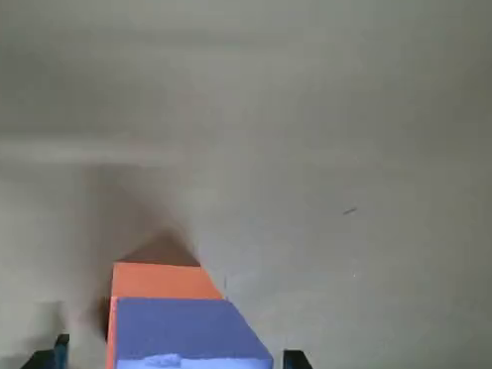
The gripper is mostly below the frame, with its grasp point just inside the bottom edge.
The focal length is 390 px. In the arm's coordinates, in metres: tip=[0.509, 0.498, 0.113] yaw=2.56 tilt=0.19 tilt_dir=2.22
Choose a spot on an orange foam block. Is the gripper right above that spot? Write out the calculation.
Orange foam block: pixel (138, 281)
Where the gripper would land: (172, 353)
Gap right in the picture ≈ -0.011 m
Gap up in the picture ≈ 0.008 m
Picture right, in the arm's axes = (cos(yaw), sin(yaw)) = (cos(2.56), sin(2.56)) = (-0.836, 0.549)
Picture up, in the arm's axes = (-sin(yaw), cos(yaw)) = (-0.549, -0.836)
Move = gap right × picture right + gap up × picture up = -0.011 × (-0.836, 0.549) + 0.008 × (-0.549, -0.836) = (0.005, -0.013) m
Goal = tip + move = (0.509, 0.498) + (0.005, -0.013) = (0.514, 0.485) m
Distance to move = √(0.005² + (-0.013)²) = 0.014 m
Lined up (within 0.02 m)? 0.014 < 0.02, so yes
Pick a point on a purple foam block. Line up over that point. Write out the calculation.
Purple foam block: pixel (193, 368)
Where the gripper would land: (172, 353)
Gap right in the picture ≈ 0.005 m
Gap up in the picture ≈ 0.007 m, ignoring height (the point only appears below the landing spot because of the viewpoint)
Picture right, in the arm's axes = (cos(yaw), sin(yaw)) = (cos(2.56), sin(2.56)) = (-0.836, 0.549)
Picture up, in the arm's axes = (-sin(yaw), cos(yaw)) = (-0.549, -0.836)
Move = gap right × picture right + gap up × picture up = 0.005 × (-0.836, 0.549) + 0.007 × (-0.549, -0.836) = (-0.008, -0.003) m
Goal = tip + move = (0.509, 0.498) + (-0.008, -0.003) = (0.501, 0.495) m
Distance to move = √((-0.008)² + (-0.003)²) = 0.009 m
Lined up before the move (within 0.02 m)? 0.009 < 0.02, so yes
